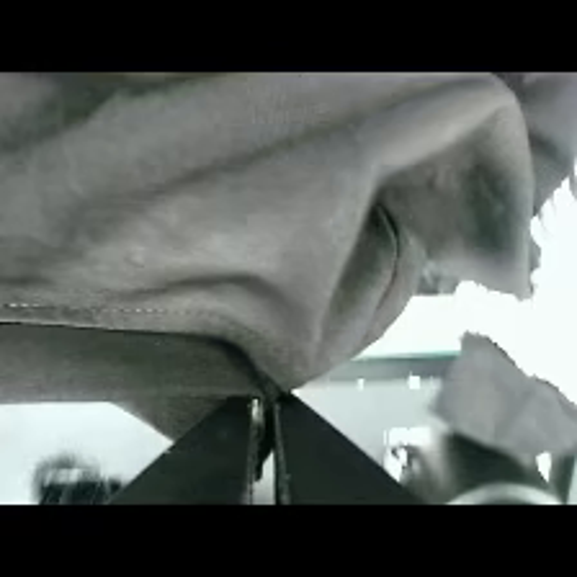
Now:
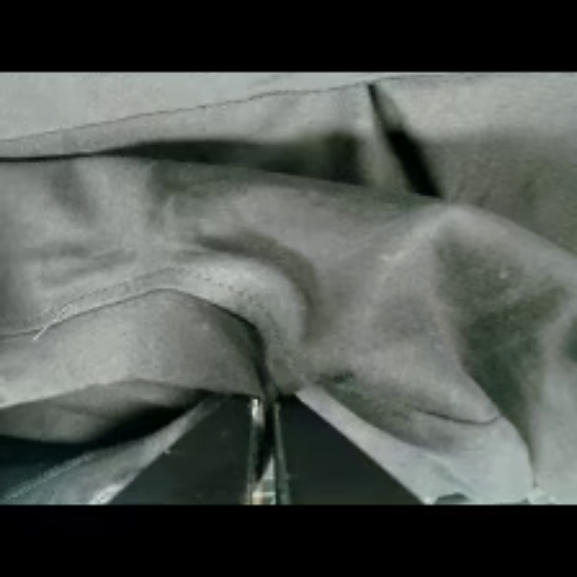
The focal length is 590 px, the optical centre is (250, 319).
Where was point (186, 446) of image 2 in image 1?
on the gripper
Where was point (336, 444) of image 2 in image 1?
on the gripper
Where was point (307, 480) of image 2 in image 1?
on the gripper
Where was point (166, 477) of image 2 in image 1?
on the gripper
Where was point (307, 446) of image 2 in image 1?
on the gripper
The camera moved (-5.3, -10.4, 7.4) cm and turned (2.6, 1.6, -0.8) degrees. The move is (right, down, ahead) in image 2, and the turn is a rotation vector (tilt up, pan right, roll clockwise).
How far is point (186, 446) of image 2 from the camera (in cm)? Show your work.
Same point in image 1: it moves with the camera, so can't triangulate
Depth by eye ~ 12.0 cm
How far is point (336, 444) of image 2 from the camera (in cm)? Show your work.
Same point in image 1: it moves with the camera, so can't triangulate
Depth by eye ~ 12.2 cm
